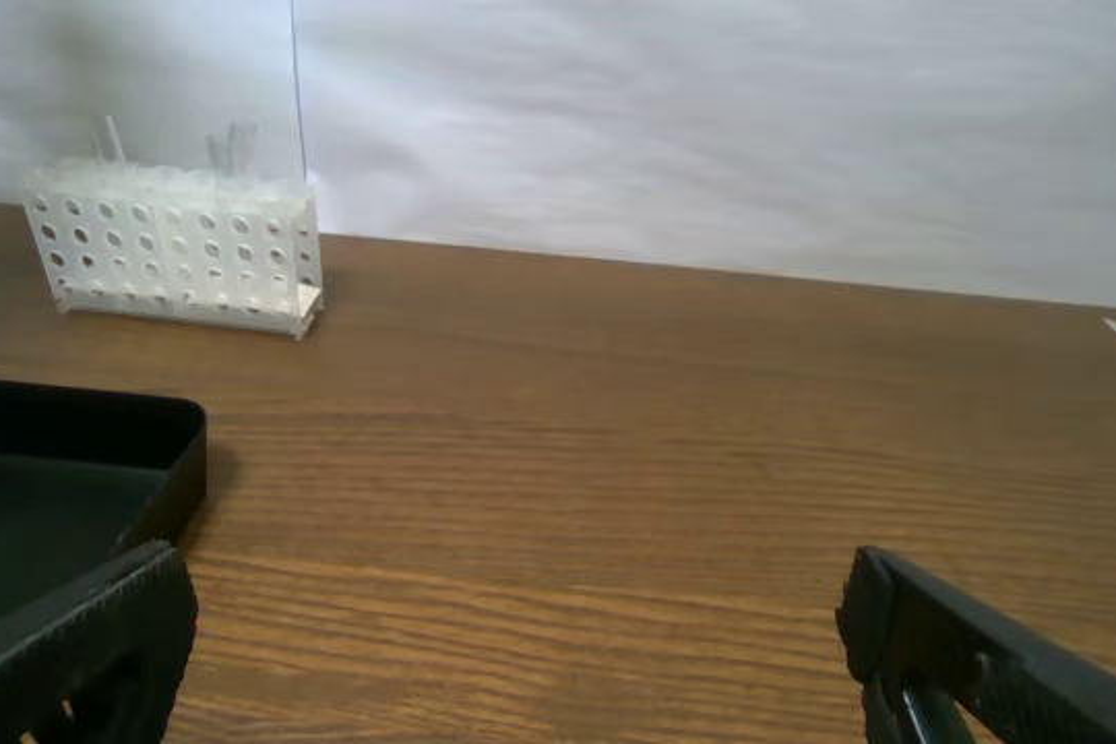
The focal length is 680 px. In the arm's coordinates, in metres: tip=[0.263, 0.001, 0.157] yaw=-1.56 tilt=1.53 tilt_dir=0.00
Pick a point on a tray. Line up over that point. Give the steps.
Tray: at (25, 478)
Spot straight below the gripper: below the picture
Offset right in the picture ≈ -0.236 m
Offset up in the picture ≈ 0.188 m
Picture right, in the arm's axes = (cos(yaw), sin(yaw)) = (cos(-1.56), sin(-1.56)) = (0.011, -1.000)
Picture up, in the arm's axes = (-sin(yaw), cos(yaw)) = (1.000, 0.011)
Move = offset right × picture right + offset up × picture up = -0.236 × (0.011, -1.000) + 0.188 × (1.000, 0.011) = (0.185, 0.238) m
Target = tip + move = (0.263, 0.001) + (0.185, 0.238) = (0.448, 0.239) m
Length of the move = √(0.185² + 0.238²) = 0.301 m
Lined up to begin with (within 0.02 m)? 0.301 ≥ 0.02, so no
